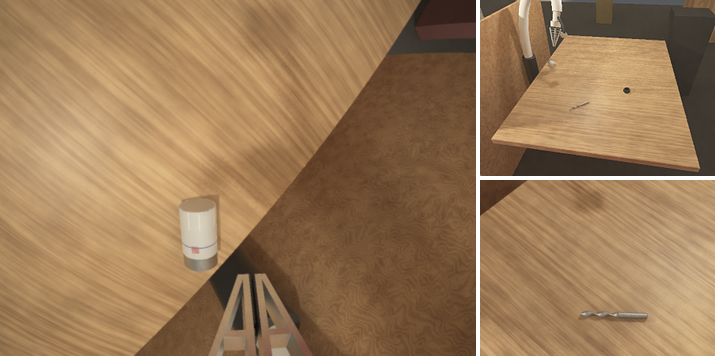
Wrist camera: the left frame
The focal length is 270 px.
Must the end effector translate rightward to align with the battery at <198, 233>?
(A) Yes
(B) No
-> (B)
After a 150 millimeters push forward along its pointing axis, is the end effector still shy of the battery at <198, 233>?
(A) No
(B) Yes
-> (A)
